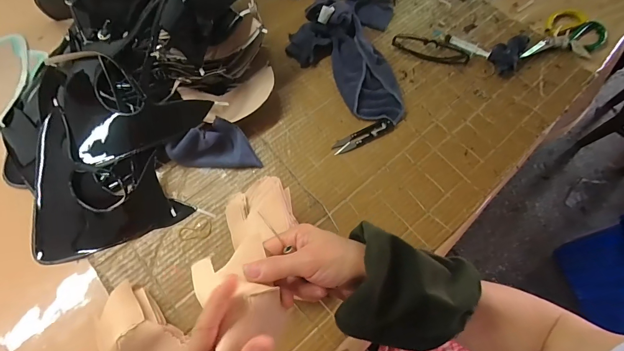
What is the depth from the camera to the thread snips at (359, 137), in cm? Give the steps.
Edges: (334, 153), (392, 124)
True size parallel to the image plane ≈ 10.4 cm
Size in pixels = √((392 − 334)² + (153 − 124)²) = 65 px
Focal length ≈ 330 px
Depth = focal length × true size ÷ size in pixels = 330 × 10.4 ÷ 65 = 52.8 cm
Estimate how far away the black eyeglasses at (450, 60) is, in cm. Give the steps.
Edges: (392, 42), (470, 58)
True size parallel to the image plane ≈ 14.1 cm
Size in pixels = √((470 − 392)² + (58 − 42)²) = 80 px
Depth = focal length × true size ÷ size in pixels = 330 × 14.1 ÷ 80 = 58.2 cm
